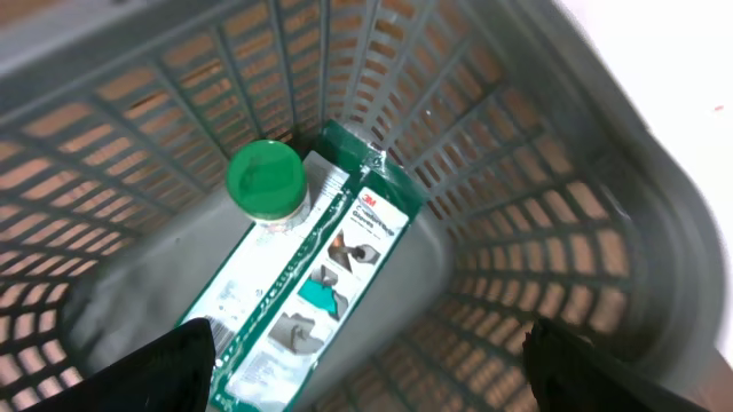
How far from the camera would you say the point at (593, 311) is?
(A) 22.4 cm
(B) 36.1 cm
A
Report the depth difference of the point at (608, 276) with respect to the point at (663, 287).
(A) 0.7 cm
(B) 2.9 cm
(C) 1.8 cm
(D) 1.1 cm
B
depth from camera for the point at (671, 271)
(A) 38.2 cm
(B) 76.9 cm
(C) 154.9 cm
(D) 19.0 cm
D
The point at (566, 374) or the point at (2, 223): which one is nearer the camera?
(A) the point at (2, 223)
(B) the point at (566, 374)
B
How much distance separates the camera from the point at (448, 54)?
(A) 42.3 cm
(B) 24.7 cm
B
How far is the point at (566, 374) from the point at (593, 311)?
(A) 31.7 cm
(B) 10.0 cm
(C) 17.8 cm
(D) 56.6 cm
C
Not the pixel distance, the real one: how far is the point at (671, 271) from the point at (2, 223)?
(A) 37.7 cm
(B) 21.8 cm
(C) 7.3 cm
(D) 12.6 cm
A
